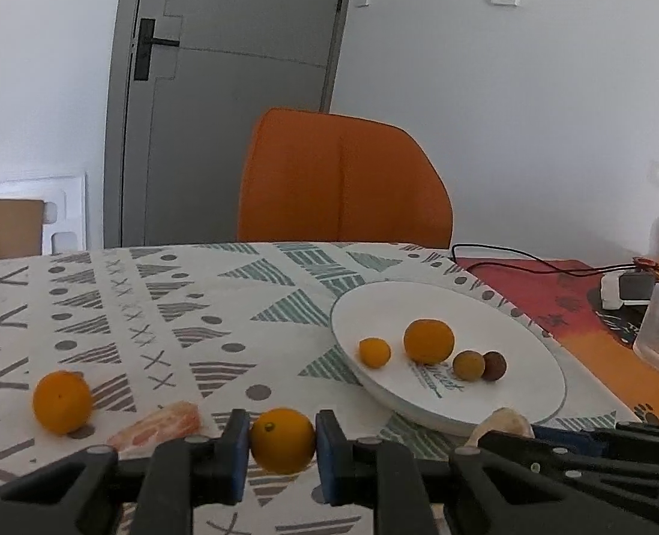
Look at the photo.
Question: Which would the camera see as farther away: the spot at [500, 208] or the spot at [359, 95]? Answer in a sentence.
Answer: For the spot at [500, 208] versus the spot at [359, 95], the deeper object is the spot at [359, 95].

Question: Quick one: depth of the spot at [496, 62] (centimetres)? Answer in a sentence.
Answer: The spot at [496, 62] is at a depth of 107.5 cm.

Question: 200 cm: is the spot at [496, 185] farther than that from the camera?
Answer: Nope

Question: please estimate depth for the spot at [634, 234]
[centimetres] Answer in a sentence.
Answer: From the viewpoint of this photo, the spot at [634, 234] is 79.0 cm away.

Question: Tell me which of the spot at [4, 201] and the spot at [355, 346] sits nearer to the lens. Answer in a sentence.
Answer: In the comparison between the spot at [4, 201] and the spot at [355, 346], the closer to the camera is the spot at [355, 346].

Question: Based on this photo, what's the distance between the spot at [500, 208] and the spot at [355, 346] (centimetres)? Answer in a sentence.
Answer: As the crow flies, the spot at [500, 208] to the spot at [355, 346] is 90.8 cm.

